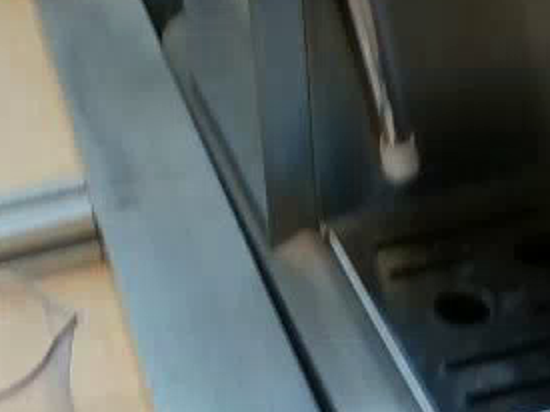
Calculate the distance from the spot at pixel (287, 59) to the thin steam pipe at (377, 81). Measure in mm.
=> about 31 mm
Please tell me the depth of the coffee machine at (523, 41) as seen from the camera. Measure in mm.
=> about 424 mm
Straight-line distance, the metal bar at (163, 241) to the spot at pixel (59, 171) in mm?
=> about 137 mm
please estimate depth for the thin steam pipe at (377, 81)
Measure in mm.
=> about 409 mm
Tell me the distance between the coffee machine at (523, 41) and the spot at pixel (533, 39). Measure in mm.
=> about 4 mm
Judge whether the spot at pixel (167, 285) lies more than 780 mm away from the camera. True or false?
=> false
